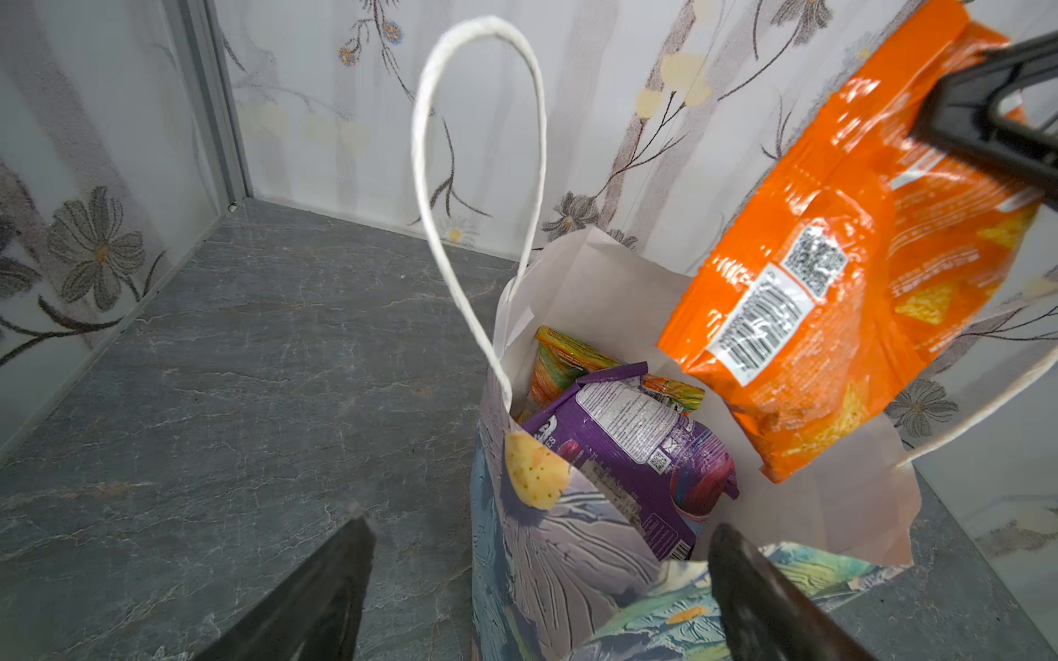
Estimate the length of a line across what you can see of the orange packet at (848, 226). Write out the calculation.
Physical size ~ 8.1 cm
Edge pixels: (775, 167), (967, 323)
Size in pixels = sqrt((967 - 775)**2 + (323 - 167)**2) = 247 px
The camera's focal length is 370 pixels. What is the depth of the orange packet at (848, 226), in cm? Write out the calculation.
Depth = focal length * physical size / size in pixels = 370 * 8.1 / 247 = 12.1 cm
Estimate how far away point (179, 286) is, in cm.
40.1
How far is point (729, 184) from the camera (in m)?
0.638
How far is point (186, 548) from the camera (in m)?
0.269
